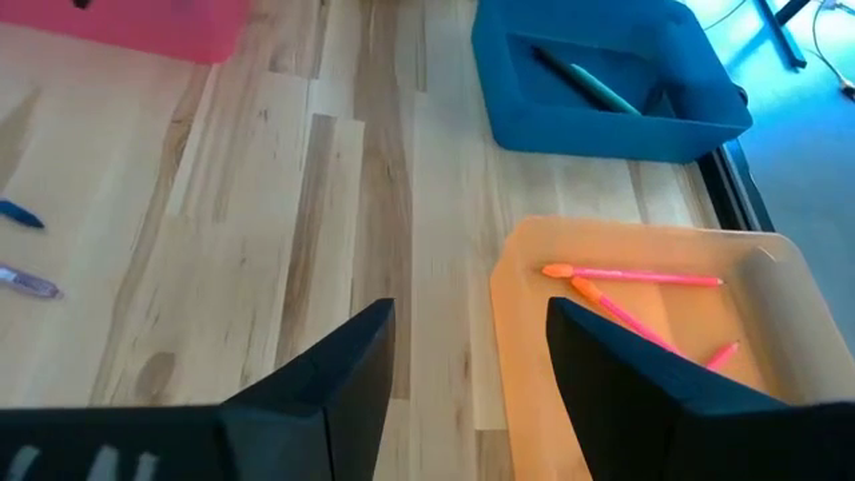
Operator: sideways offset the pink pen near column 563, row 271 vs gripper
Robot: Right by 0.093m.
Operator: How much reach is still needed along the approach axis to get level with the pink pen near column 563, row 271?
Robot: ~0.227m.
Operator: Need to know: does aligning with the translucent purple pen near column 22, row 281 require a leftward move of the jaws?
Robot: Yep.
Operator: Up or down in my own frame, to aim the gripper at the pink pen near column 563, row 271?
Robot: Down.
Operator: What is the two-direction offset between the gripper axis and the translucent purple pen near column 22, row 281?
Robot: Left by 0.255m, then down by 0.055m.
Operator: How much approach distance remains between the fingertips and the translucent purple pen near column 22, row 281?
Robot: ~0.132m.
